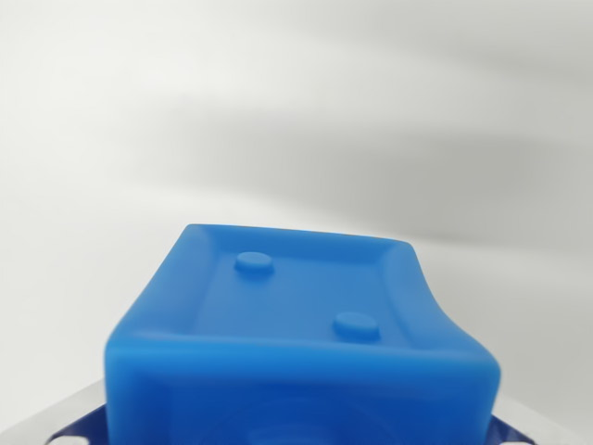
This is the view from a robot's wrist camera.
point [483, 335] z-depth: 0.280 m.
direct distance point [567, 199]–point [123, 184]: 0.240 m.
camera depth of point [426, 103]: 0.241 m.
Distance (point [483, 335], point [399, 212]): 0.092 m.
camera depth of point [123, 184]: 0.253 m.
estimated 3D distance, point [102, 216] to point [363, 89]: 0.156 m.
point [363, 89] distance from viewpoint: 0.239 m.
